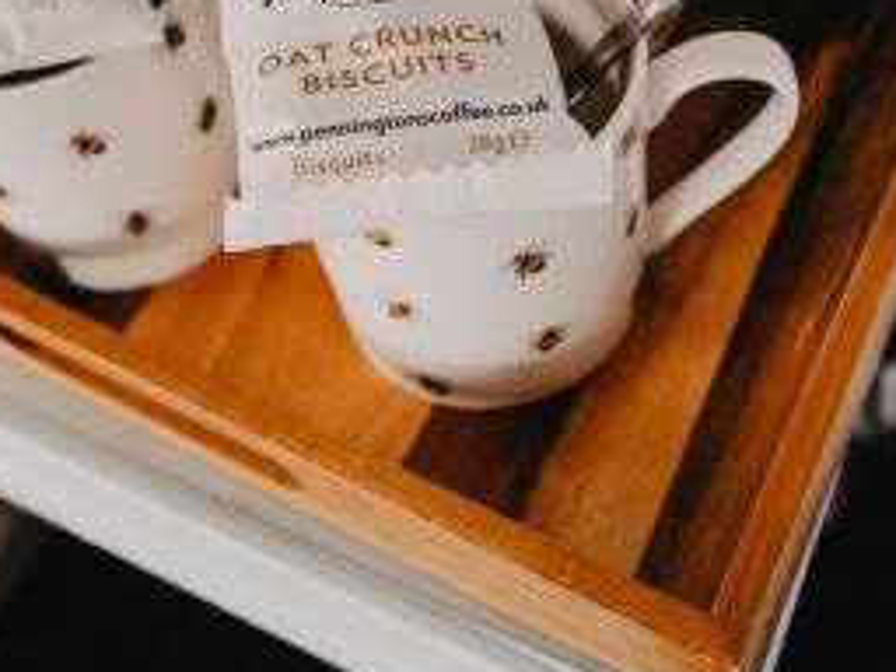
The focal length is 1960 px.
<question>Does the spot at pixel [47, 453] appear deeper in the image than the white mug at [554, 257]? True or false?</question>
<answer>True.</answer>
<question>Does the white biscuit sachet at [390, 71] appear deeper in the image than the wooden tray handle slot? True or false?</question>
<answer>False.</answer>
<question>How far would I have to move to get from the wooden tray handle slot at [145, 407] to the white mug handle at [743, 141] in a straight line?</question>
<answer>0.164 m.</answer>
